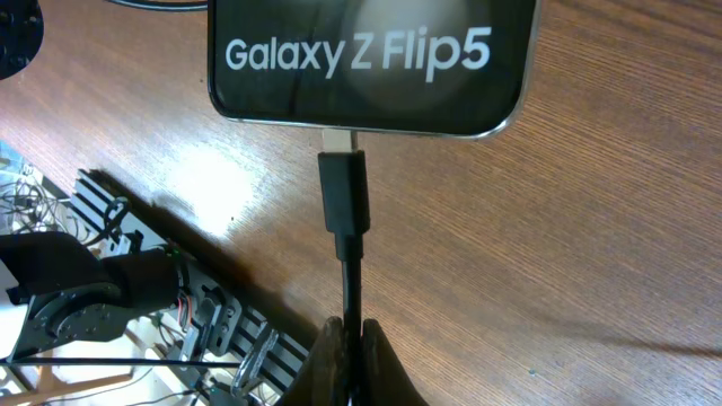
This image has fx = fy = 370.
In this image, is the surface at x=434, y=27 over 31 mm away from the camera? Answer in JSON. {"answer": true}
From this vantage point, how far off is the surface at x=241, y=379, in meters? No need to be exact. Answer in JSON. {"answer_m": 0.34}
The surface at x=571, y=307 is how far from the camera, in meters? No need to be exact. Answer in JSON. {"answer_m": 0.26}
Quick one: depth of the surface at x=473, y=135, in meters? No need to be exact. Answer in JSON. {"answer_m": 0.06}
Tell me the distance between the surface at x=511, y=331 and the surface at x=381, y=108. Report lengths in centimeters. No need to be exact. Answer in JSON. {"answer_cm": 26}
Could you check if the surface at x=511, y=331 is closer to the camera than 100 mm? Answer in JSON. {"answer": false}
